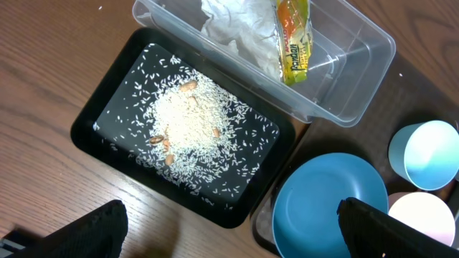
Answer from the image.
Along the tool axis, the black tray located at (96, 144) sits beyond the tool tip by 0.22 m.
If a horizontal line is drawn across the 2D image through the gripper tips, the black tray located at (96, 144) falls above it.
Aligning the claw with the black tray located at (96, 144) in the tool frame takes 0.20 m left and 0.10 m down.
